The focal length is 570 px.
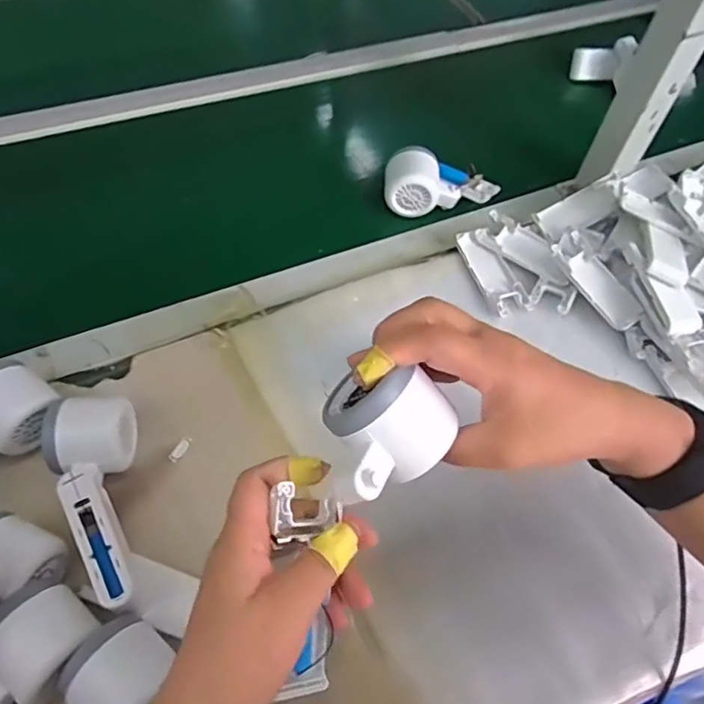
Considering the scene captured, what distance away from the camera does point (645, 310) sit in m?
0.540

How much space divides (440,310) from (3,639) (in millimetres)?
324

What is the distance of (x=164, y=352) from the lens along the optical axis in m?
0.506

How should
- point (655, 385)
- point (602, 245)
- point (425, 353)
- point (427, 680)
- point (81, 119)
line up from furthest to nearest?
point (81, 119), point (602, 245), point (655, 385), point (427, 680), point (425, 353)

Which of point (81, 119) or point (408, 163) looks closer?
point (408, 163)

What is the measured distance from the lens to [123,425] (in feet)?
1.405

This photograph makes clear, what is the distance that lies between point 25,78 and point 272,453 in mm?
1393

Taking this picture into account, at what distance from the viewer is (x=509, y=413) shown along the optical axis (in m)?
0.292

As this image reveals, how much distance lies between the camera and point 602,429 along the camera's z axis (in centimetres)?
29.4

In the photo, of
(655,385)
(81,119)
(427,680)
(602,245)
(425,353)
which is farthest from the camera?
(81,119)

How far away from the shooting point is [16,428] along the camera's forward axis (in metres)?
0.419

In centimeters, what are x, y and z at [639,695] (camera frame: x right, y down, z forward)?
(19.5, 23.3, 38.7)

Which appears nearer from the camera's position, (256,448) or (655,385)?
(256,448)

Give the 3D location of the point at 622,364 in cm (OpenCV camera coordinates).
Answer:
(25.6, 1.2, 54.3)

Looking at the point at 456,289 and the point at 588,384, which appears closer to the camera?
the point at 588,384

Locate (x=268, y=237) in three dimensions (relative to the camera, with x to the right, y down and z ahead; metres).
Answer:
(-0.142, -0.194, 0.969)

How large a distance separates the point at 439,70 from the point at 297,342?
0.524m

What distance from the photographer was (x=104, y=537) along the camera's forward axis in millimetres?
374

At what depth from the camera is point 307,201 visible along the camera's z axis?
95.4 cm

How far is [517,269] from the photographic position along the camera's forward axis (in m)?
0.579

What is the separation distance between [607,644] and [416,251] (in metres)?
0.383

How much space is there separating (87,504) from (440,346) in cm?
27.0

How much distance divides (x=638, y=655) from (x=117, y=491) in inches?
15.55
